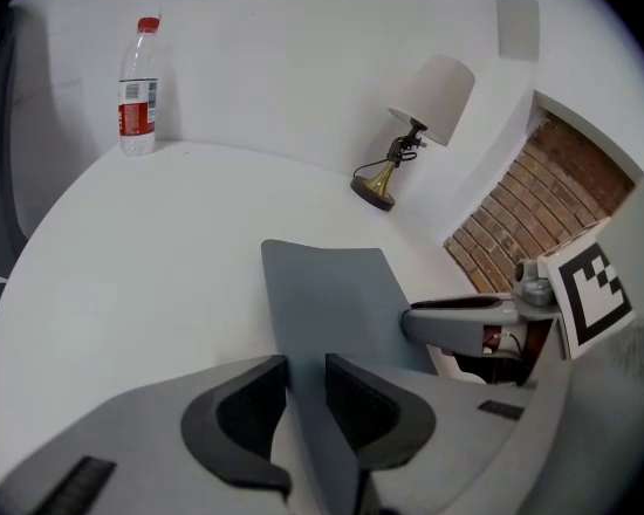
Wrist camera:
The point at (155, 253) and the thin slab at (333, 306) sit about 0.166 metres from each other.
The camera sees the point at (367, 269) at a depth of 0.199 metres.
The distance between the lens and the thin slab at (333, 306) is 0.150 metres.
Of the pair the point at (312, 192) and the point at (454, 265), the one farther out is the point at (454, 265).
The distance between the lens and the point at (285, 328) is 0.125 metres.
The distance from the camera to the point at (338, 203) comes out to 0.344 metres.
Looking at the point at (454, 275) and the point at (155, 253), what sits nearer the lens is the point at (155, 253).
